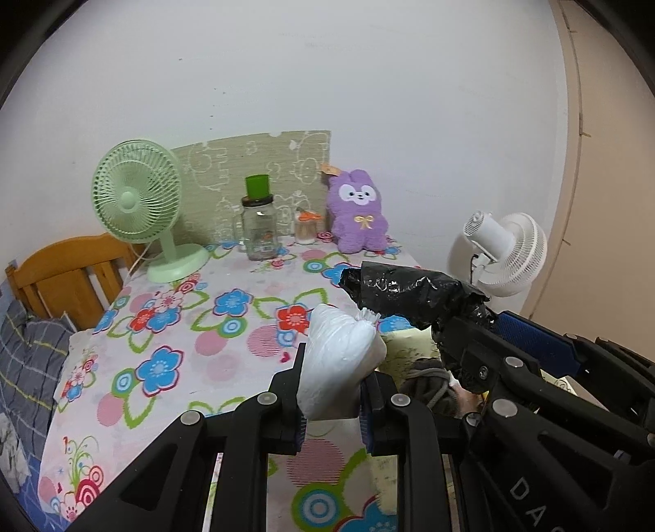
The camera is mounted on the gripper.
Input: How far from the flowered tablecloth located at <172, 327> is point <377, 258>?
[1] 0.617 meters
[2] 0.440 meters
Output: 2
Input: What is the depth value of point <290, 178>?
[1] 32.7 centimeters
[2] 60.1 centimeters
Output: 2
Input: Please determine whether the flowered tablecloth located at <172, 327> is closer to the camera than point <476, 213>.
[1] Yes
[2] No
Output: 1
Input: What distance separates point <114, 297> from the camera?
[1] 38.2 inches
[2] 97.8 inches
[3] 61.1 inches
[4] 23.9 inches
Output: 4
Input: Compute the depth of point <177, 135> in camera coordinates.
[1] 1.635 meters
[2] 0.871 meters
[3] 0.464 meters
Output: 3
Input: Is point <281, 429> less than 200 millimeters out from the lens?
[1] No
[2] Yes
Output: 2
